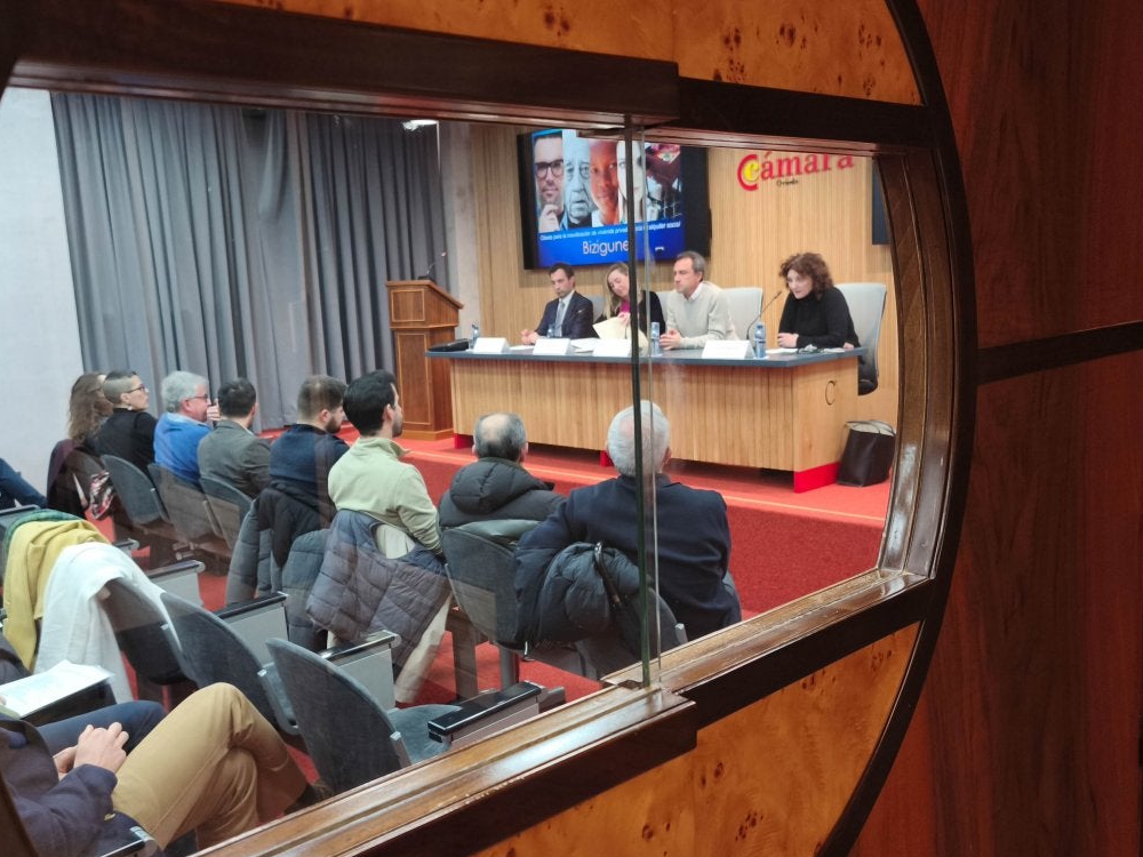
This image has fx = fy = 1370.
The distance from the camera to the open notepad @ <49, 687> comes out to 3.37 m.
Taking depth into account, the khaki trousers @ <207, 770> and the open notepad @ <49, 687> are 0.44 m apart.
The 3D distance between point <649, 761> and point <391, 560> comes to 1.22 m.
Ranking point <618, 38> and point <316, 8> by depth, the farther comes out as point <618, 38>.
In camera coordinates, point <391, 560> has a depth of 4.58 m.
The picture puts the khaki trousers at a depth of 3.40 m.
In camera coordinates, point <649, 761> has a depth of 3.77 m.
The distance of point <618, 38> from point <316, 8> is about 0.95 m.
